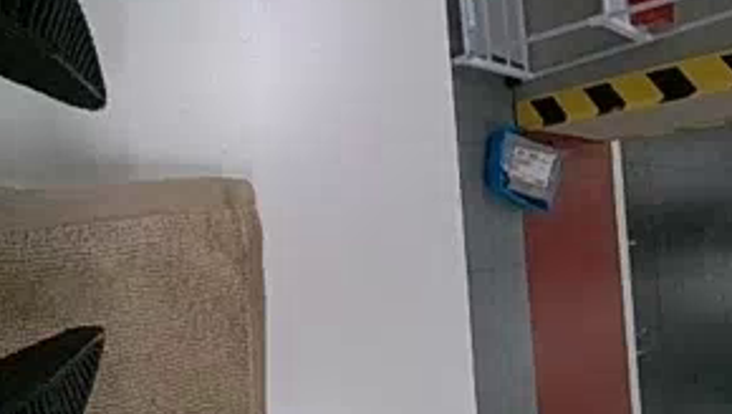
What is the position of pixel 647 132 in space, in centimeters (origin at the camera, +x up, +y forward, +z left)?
(30.5, 237.7, -114.7)

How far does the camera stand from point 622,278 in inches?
104.45

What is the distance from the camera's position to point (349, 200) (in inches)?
12.18

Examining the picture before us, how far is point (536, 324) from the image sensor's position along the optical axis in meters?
2.045

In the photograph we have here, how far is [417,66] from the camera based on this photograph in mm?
359

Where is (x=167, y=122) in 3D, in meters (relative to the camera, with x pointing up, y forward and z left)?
(0.038, 0.237, 0.089)

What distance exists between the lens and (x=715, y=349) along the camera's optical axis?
3.608 metres

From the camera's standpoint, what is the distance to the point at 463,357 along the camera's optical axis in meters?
0.369

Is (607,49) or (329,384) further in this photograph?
(607,49)

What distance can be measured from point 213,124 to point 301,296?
0.320 feet

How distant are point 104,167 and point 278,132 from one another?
3.60 inches

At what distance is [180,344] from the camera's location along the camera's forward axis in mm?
231

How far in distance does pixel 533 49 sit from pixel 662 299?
5.761 ft

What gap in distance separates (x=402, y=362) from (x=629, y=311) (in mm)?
2676

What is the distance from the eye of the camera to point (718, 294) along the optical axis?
3.763 meters

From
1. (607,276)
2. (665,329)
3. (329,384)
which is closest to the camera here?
(329,384)

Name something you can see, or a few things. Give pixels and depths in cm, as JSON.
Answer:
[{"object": "towel", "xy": [162, 296], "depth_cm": 22.7}]

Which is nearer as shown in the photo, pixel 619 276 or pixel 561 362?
pixel 561 362
